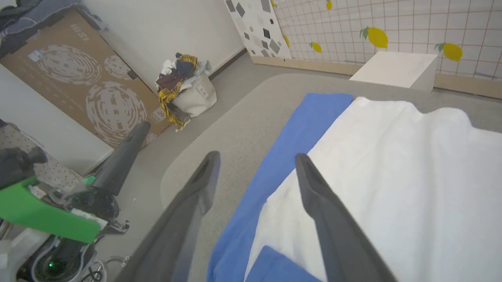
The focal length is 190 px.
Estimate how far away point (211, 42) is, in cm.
196.2
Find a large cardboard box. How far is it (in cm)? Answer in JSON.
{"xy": [74, 78], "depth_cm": 132.9}
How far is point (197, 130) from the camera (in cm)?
154.8
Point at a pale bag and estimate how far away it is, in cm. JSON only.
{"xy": [192, 94], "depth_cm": 156.3}
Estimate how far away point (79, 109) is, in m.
1.423
